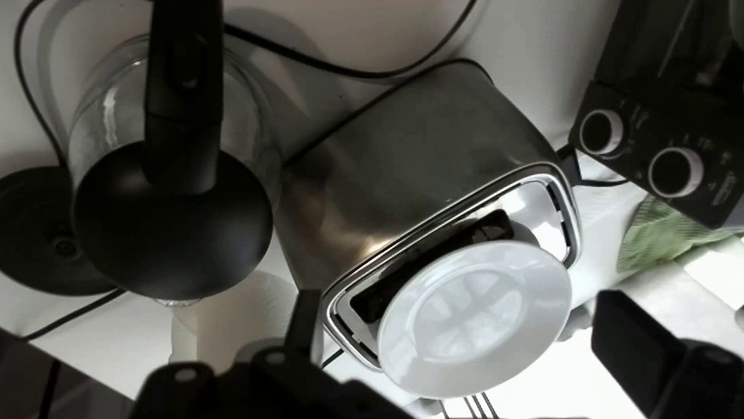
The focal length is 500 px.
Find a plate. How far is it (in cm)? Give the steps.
Position in the image: (473, 319)
Opposite edges: (383, 371), (564, 267)
Apparent size = sqrt((564 - 383)^2 + (371 - 267)^2) = 209 px
Actual size ≈ 17.0 cm
Distance = focal length * actual size / apparent size = 500 * 17.0 / 209 = 40.7 cm
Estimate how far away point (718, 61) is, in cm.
41.8
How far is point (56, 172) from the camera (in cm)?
44.0
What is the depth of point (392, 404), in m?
0.093
